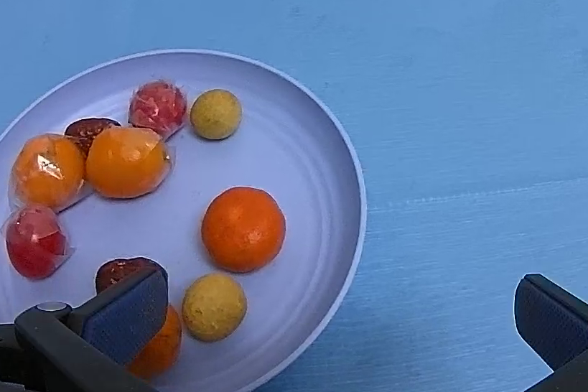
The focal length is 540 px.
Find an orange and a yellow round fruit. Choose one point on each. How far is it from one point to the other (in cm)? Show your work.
Orange: pixel (244, 224), depth ≈ 22.4 cm
Yellow round fruit: pixel (212, 301), depth ≈ 20.7 cm
Gap across the image ≈ 3.2 cm
Depth gap = 22.4 - 20.7 = 1.7 cm
Distance = sqrt(gap across the image^2 + depth gap^2) = sqrt(3.2^2 + 1.7^2) = 3.6 cm
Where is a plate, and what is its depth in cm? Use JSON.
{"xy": [292, 149], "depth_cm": 27.7}
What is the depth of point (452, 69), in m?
0.328
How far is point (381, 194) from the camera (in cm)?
26.9
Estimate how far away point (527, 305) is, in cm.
12.6
